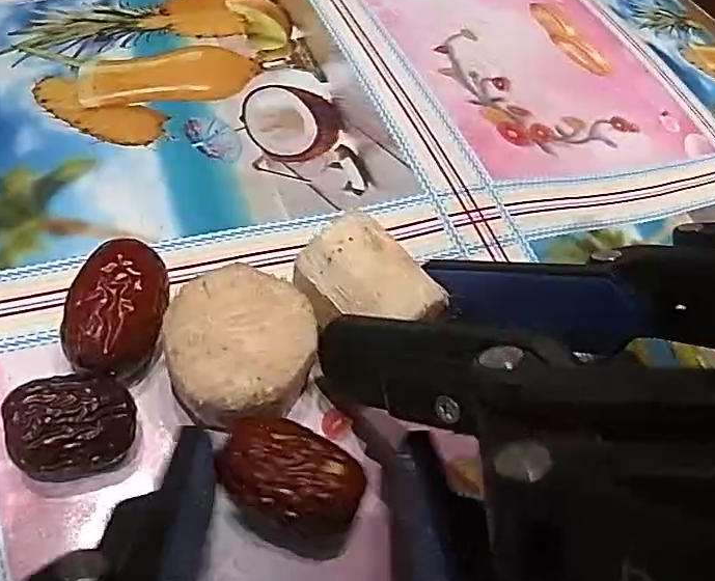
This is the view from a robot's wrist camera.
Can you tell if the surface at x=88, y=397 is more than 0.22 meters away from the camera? no
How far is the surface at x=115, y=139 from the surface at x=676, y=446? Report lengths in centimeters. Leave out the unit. 16
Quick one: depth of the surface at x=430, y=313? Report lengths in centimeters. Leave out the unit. 14
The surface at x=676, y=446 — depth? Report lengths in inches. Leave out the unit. 3
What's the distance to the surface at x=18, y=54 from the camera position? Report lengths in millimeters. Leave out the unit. 180
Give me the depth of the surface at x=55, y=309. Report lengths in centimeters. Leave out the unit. 14
